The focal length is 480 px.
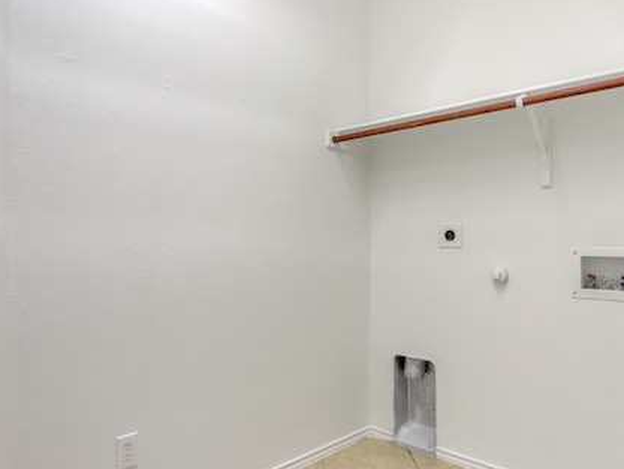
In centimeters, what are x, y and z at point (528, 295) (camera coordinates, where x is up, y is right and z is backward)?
(-24, 84, -188)

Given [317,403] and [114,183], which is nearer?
[114,183]

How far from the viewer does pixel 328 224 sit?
2183 millimetres

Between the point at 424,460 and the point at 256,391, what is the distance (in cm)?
82

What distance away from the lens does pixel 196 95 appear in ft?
5.57

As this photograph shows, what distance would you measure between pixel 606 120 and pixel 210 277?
1496 mm

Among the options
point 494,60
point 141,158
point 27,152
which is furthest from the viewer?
point 494,60

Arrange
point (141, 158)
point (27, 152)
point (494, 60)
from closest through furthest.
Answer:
point (27, 152)
point (141, 158)
point (494, 60)

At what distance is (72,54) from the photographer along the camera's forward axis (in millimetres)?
1399

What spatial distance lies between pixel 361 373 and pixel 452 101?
133cm

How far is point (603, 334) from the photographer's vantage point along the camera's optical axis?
5.57ft

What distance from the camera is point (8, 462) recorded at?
126cm

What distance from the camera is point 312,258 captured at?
82.9 inches

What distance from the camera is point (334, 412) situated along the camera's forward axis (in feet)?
7.24

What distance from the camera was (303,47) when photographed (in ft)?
6.86

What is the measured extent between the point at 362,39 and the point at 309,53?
42 centimetres

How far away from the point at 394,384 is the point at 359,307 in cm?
39

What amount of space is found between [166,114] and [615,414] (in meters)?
1.83

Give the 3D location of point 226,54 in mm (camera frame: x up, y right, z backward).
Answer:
(665, -317, -1794)

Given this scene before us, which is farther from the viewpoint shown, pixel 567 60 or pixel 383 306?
pixel 383 306

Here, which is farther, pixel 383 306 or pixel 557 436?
pixel 383 306

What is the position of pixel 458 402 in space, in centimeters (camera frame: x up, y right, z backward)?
(-72, 62, -207)

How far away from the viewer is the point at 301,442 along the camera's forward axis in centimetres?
205
